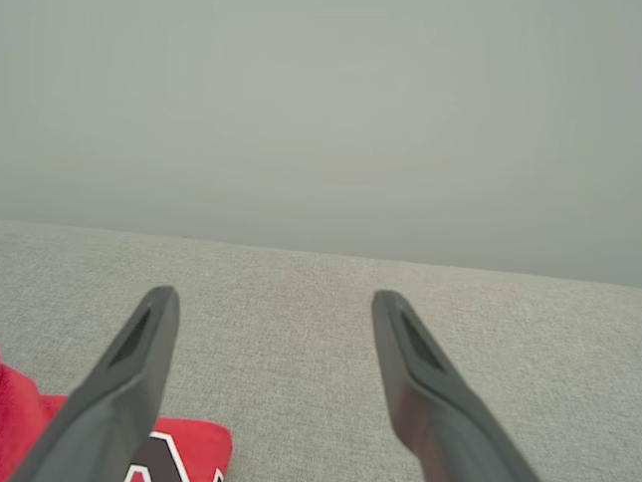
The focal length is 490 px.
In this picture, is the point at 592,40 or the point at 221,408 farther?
the point at 592,40

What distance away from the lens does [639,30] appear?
1.836ft

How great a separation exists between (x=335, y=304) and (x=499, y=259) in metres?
0.379

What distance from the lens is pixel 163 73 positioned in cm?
63.0

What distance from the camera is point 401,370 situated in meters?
0.088

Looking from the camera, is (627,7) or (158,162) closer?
(627,7)

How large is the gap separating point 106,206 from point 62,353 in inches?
18.95

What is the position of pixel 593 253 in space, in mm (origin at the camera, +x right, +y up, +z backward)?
(348, -17, -678)

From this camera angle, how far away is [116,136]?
679mm

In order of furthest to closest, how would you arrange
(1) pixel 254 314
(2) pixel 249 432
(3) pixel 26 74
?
(3) pixel 26 74 → (1) pixel 254 314 → (2) pixel 249 432

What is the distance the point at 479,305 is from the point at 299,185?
1.081 feet

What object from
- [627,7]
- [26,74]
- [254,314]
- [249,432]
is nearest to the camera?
[249,432]

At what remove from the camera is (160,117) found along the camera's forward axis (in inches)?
25.87

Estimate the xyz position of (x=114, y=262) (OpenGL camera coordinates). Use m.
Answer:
(-0.183, -0.019, -0.416)

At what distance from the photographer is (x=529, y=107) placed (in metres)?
0.606

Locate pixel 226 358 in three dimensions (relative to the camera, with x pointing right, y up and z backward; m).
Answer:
(-0.062, -0.076, -0.312)

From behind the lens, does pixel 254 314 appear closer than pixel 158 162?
Yes

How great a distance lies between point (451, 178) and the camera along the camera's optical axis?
0.653 metres

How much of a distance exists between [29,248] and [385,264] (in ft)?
1.107

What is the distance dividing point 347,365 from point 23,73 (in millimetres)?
637

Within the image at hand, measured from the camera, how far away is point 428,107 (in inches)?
24.23

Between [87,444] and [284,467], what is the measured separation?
199 mm

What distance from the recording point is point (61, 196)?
2.412ft
